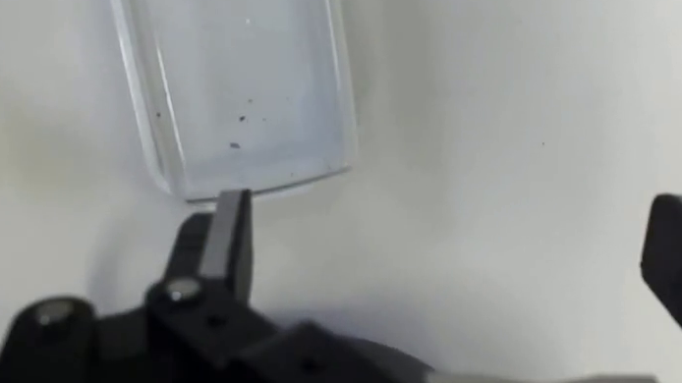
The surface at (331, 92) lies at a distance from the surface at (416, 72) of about 5cm.
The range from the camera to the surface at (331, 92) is 37cm.
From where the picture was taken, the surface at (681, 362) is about 46cm away.
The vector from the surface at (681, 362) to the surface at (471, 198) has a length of 18cm.
